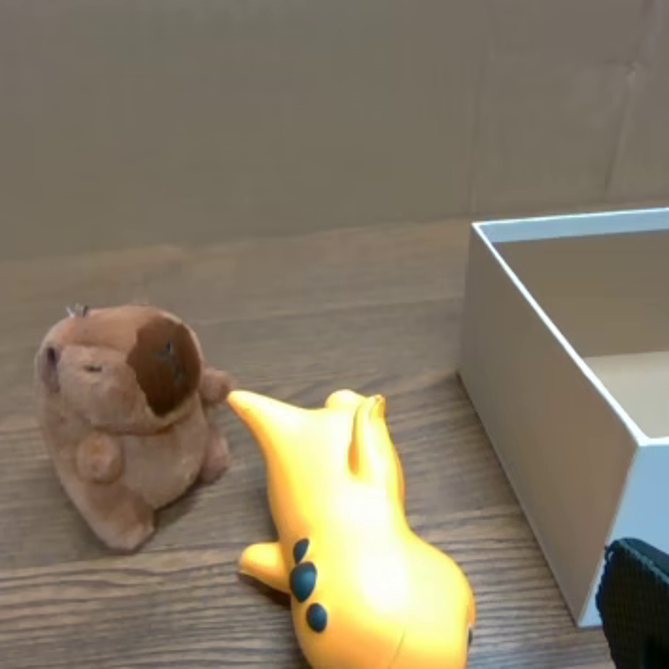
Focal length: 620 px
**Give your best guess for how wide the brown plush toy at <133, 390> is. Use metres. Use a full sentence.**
The brown plush toy at <133, 390> has a width of 0.085 metres.

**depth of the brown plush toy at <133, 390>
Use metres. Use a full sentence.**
From the lens, the brown plush toy at <133, 390> is about 0.258 metres away.

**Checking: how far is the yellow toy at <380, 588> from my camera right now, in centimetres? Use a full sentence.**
Measured from the camera, the yellow toy at <380, 588> is 20.1 centimetres away.

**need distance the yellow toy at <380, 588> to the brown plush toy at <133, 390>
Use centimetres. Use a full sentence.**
The actual distance between the yellow toy at <380, 588> and the brown plush toy at <133, 390> is close to 12.8 centimetres.

